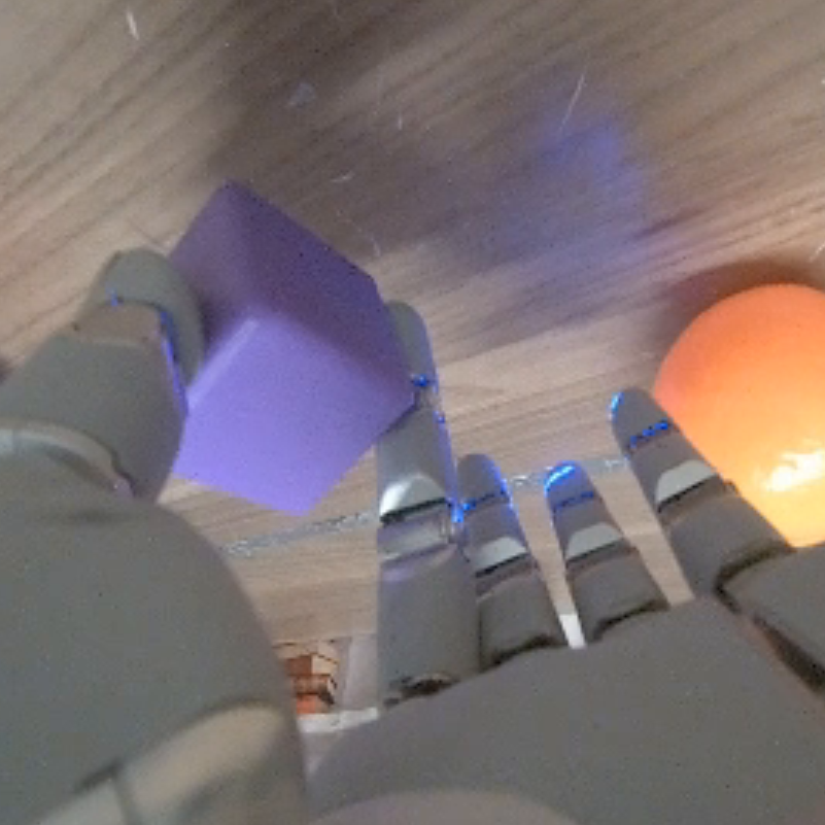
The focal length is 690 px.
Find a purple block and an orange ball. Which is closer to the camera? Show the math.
Purple block: pixel (304, 393), depth ≈ 13.6 cm
Orange ball: pixel (783, 393), depth ≈ 17.3 cm
Depths: 13.6 < 17.3
Answer: purple block
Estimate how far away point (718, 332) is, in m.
0.18
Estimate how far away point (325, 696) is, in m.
0.73
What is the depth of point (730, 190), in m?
0.18
